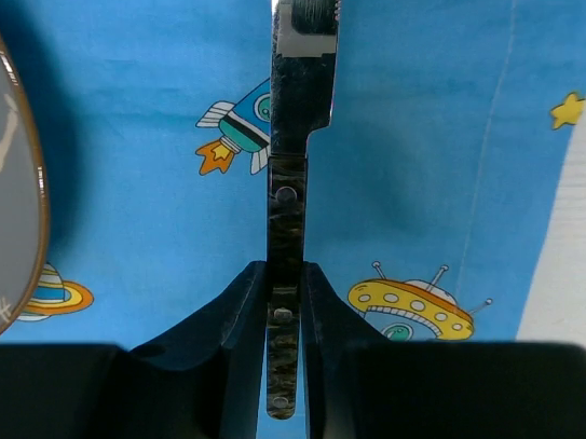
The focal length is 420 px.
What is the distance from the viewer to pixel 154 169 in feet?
0.502

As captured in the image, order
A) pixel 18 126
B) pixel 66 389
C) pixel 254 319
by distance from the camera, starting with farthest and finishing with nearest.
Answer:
pixel 18 126, pixel 254 319, pixel 66 389

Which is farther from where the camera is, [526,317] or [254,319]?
[526,317]

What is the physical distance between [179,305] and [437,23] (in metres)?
0.144

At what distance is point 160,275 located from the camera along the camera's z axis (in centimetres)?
17.4

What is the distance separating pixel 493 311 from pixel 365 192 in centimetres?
7.7

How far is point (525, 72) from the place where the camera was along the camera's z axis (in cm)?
13.0

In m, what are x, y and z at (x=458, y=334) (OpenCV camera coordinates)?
(0.071, 0.050, 0.179)

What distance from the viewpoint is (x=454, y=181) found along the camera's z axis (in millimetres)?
148

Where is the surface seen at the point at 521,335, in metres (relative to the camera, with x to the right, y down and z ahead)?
(0.098, 0.050, 0.177)

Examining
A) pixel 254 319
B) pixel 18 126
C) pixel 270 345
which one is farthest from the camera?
pixel 270 345

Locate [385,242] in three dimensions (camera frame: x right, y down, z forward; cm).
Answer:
(3.6, 0.9, 16.1)

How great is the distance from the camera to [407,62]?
0.131 m

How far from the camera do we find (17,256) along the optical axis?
15.4 centimetres

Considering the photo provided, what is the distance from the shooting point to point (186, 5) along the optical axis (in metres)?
0.128

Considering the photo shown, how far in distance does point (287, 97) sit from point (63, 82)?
0.081 meters

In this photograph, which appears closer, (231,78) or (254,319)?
(254,319)

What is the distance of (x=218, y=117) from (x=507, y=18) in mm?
95

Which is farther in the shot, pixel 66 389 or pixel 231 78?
pixel 231 78

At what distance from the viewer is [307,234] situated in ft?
0.530

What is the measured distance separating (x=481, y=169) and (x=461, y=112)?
0.022 m

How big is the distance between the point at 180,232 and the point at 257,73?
0.067 metres

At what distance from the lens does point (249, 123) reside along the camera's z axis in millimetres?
143
